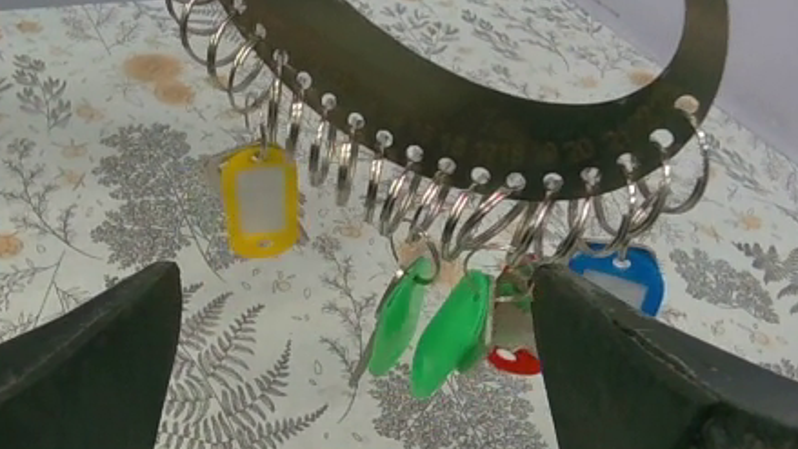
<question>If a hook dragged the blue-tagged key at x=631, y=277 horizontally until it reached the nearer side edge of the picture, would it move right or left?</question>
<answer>right</answer>
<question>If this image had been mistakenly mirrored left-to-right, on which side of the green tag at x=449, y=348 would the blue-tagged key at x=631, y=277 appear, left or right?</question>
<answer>left</answer>
